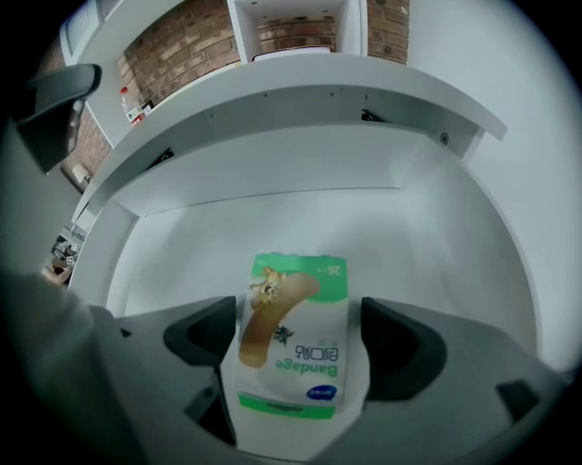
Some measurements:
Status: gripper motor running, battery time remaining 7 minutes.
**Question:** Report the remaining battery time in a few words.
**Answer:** 7 minutes

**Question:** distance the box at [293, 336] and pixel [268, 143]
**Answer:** 15.4cm

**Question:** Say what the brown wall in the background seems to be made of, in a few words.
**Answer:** Bricks

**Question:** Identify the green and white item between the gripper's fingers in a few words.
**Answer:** A box of bandages

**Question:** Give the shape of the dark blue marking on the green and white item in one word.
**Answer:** Oval

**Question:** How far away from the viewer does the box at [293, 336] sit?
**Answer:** 7.5cm

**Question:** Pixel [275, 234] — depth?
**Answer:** 13.8cm

